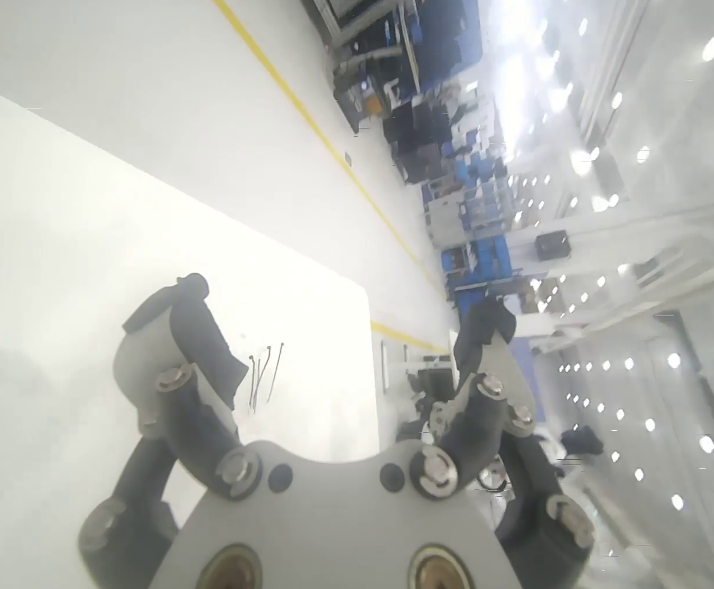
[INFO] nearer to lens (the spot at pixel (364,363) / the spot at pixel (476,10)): the spot at pixel (364,363)
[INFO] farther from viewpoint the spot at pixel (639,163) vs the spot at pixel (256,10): the spot at pixel (639,163)
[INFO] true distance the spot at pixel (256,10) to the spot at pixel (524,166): 5.32 m
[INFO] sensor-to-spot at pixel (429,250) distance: 5.45 m
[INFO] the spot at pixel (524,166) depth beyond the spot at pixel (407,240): 1.12 m
